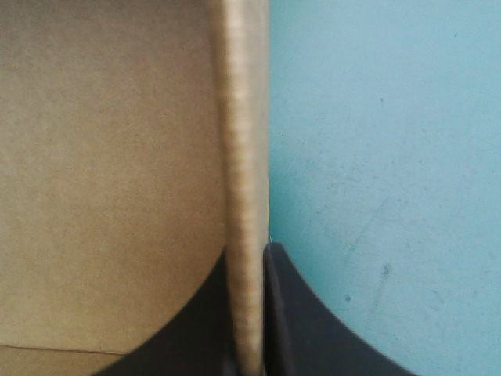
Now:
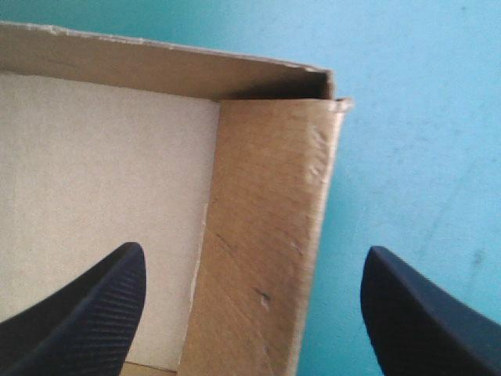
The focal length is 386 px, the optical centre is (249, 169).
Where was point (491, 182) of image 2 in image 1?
[398, 215]
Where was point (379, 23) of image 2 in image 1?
[329, 101]
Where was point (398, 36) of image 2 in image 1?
[341, 111]
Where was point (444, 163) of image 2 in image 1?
[365, 197]
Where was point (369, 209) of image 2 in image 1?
[312, 224]
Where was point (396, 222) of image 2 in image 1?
[329, 236]
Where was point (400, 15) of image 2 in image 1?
[343, 98]
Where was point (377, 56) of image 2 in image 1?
[326, 121]
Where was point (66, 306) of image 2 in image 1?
on the gripper
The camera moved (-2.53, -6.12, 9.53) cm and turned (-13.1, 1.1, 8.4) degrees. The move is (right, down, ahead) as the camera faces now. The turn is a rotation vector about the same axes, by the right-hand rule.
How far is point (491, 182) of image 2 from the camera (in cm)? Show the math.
Same point in image 1: (398, 215)
Lens distortion: small
Corrected for the turn = (398, 215) rotated by (13.1, -1.1, -8.4) degrees = (389, 105)
Shift in x = 389 − 491 = -102 px
Pixels from centre = 389 − 249 = 140 px
Depth = (focal length × move right − pixels from centre × move ahead) / shift = (386 × (-2.53) − 140 × 9.53) / (-102) = (-976.58 − 1334.2) / (-102) = -2310.78 / (-102) = 22.7 cm
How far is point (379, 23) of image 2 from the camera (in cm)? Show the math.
Same point in image 1: (329, 101)
Lens distortion: small
Corrected for the turn = (329, 101) rotated by (13.1, -1.1, -8.4) degrees = (309, -6)
Shift in x = 309 − 379 = -70 px
Pixels from centre = 309 − 249 = 60 px
Depth = (focal length × move right − pixels from centre × move ahead) / shift = (386 × (-2.53) − 60 × 9.53) / (-70) = (-976.58 − 571.8) / (-70) = -1548.38 / (-70) = 22.1 cm
